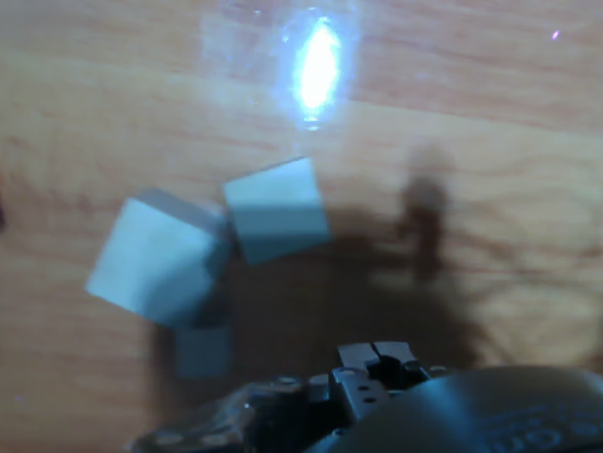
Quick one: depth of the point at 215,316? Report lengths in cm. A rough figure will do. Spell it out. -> Thirty-seven centimetres
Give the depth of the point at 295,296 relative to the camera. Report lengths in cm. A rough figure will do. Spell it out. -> Thirty-seven centimetres
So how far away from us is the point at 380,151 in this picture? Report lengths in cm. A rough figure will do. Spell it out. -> Thirty-six centimetres
